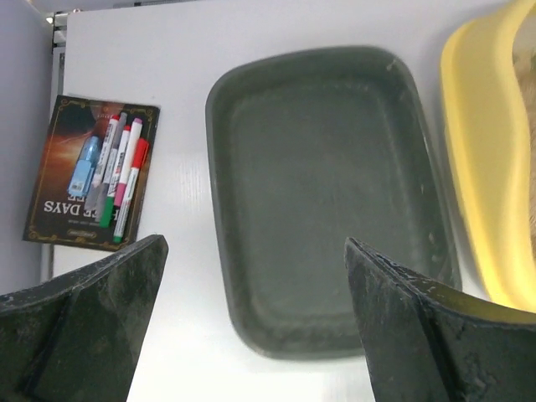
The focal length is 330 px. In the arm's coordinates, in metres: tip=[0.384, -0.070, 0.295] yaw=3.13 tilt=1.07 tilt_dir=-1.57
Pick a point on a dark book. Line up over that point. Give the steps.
Dark book: pixel (92, 172)
Going straight down, the gripper lands at: (280, 260)
Error right in the picture: about -0.254 m
Error up in the picture: about 0.118 m
Picture right, in the arm's axes = (cos(yaw), sin(yaw)) = (cos(3.13), sin(3.13)) = (-1.000, 0.012)
Picture up, in the arm's axes = (-sin(yaw), cos(yaw)) = (-0.012, -1.000)
Move = error right * picture right + error up * picture up = -0.254 * (-1.000, 0.012) + 0.118 * (-0.012, -1.000) = (0.253, -0.121) m
Target = tip + move = (0.384, -0.070) + (0.253, -0.121) = (0.637, -0.191) m
Distance to move = sqrt(0.253^2 + (-0.121)^2) = 0.280 m
Lined up before the move (within 0.02 m)? 0.280 >= 0.02, so no
